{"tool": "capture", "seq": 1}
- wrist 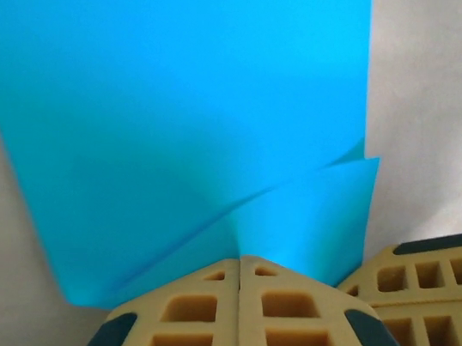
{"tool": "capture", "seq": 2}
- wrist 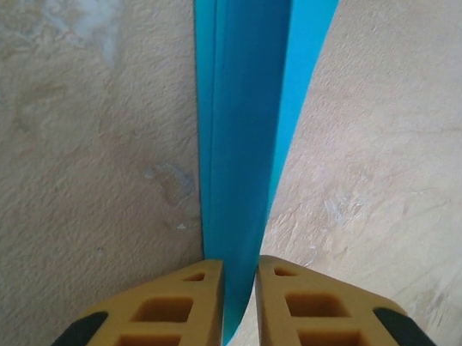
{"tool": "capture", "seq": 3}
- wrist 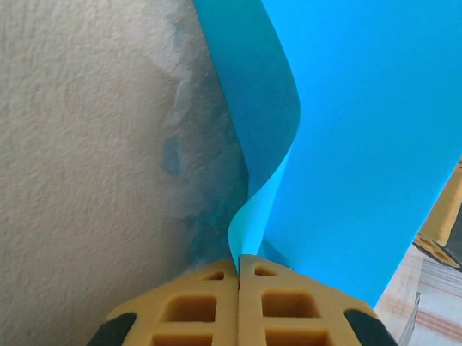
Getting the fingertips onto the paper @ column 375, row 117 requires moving 1.5 in right, 1.5 in up and 0.8 in forward.
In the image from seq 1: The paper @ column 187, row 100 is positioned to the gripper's left.
